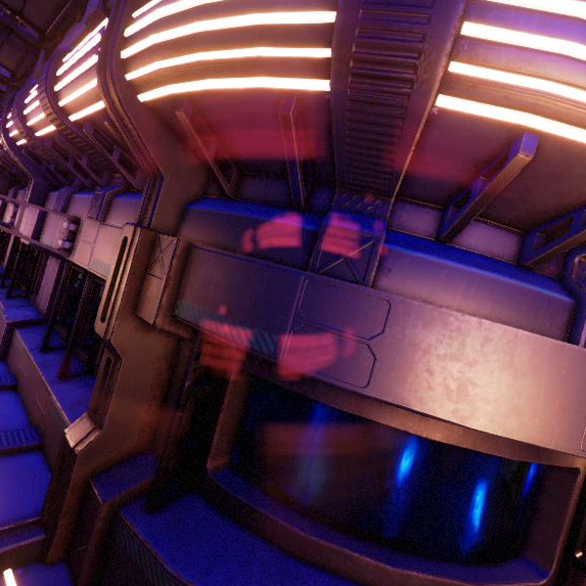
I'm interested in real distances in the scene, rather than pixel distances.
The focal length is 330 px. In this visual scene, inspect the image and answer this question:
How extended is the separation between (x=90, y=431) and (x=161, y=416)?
619 mm

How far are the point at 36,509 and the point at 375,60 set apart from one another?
190 inches

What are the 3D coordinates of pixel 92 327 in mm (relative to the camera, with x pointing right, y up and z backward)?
(-3471, -594, -5665)

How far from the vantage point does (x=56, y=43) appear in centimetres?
884

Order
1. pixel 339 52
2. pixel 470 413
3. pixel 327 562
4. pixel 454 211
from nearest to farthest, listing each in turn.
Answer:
pixel 339 52 → pixel 470 413 → pixel 454 211 → pixel 327 562

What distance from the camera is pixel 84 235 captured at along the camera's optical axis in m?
4.60

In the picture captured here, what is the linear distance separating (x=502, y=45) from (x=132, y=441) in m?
4.00

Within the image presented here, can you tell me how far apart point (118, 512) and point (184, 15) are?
3.76 metres

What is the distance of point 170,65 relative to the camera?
219 cm

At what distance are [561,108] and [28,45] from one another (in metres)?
14.2

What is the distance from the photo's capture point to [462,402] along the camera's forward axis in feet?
6.59

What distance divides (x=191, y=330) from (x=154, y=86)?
198 cm

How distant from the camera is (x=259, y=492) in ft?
9.80

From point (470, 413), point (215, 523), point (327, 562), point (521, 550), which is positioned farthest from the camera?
point (521, 550)

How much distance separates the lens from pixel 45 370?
4.86 metres

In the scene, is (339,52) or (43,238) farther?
(43,238)

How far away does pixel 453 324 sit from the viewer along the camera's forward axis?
202 cm

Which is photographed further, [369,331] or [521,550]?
[521,550]

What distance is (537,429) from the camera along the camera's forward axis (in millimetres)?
2033

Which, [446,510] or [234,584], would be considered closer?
[234,584]

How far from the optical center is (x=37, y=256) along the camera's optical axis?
8109 millimetres

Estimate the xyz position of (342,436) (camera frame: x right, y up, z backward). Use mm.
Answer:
(416, -1213, -2820)

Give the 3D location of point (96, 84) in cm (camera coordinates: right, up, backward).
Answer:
(-169, 179, -275)
